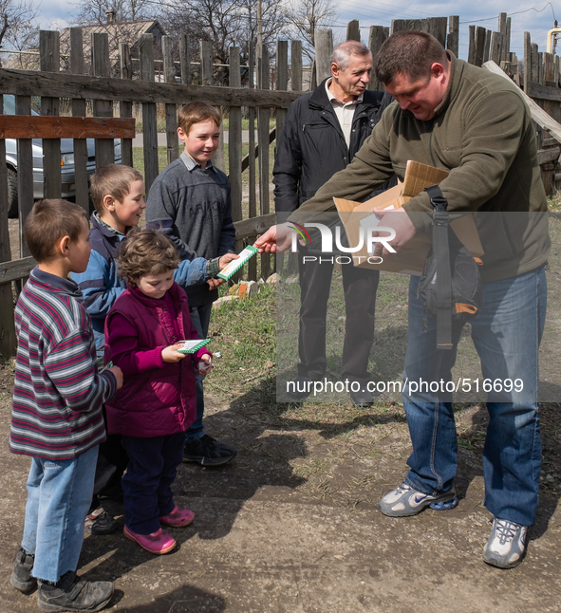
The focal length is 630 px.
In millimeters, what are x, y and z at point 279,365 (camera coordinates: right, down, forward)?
(-7, 442, 4656)

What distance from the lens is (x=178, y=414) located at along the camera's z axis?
254cm

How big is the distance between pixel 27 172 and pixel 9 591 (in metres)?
2.90

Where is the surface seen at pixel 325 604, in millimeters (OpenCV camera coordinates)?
(167, 1117, 2340)

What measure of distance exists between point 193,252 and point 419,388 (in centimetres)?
133

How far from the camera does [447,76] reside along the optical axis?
2428 millimetres

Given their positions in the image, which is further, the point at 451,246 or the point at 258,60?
the point at 258,60

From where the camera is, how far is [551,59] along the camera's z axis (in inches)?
443

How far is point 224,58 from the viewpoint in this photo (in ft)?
122

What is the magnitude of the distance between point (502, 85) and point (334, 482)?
203cm

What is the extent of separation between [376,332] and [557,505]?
7.60 ft

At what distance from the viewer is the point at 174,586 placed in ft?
7.98

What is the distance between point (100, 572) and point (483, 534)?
5.45ft

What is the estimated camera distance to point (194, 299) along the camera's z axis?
3242 millimetres

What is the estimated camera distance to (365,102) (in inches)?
160

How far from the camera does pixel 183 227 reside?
3266mm

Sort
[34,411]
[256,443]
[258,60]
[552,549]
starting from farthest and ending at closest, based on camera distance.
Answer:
[258,60] → [256,443] → [552,549] → [34,411]

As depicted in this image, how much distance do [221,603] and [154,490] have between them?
52 cm

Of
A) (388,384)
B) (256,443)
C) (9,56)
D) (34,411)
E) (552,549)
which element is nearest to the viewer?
(34,411)

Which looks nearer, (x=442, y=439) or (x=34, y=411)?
(x=34, y=411)

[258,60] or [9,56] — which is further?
[9,56]

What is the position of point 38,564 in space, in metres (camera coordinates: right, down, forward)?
(-0.86, 0.92, 2.22)

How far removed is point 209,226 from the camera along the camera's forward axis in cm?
332
